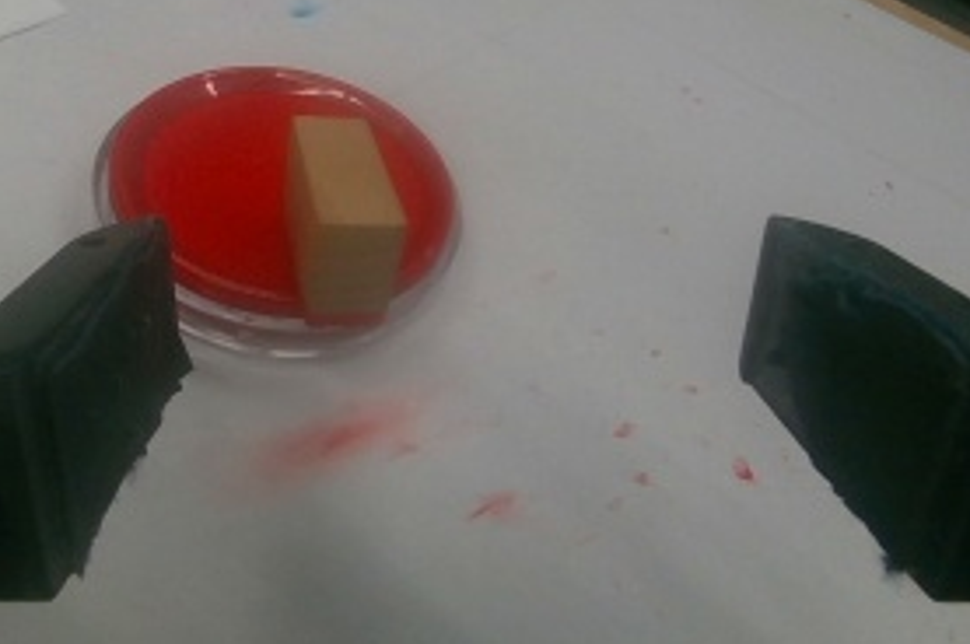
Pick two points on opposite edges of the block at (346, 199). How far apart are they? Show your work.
Physical size: about 3.9 cm
Edges: (346, 120), (346, 323)
Apparent size = 323 - 120 = 203 px
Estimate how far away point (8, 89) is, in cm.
18.6
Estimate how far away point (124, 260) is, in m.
0.08
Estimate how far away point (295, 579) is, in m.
0.12
